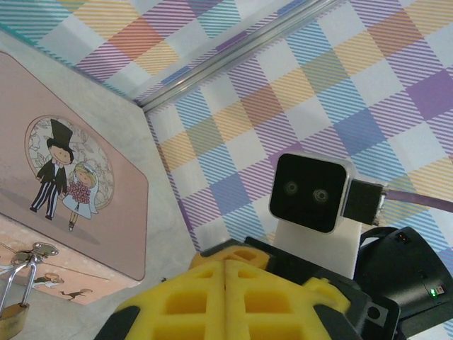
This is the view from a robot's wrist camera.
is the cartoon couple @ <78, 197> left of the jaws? yes
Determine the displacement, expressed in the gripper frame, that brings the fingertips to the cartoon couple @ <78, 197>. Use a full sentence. It's 15.1 cm to the left, 8.0 cm down and 17.9 cm forward in the gripper's frame.
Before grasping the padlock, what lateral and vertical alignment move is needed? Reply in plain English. 18.3 cm to the left and 14.7 cm down in the end effector's frame.
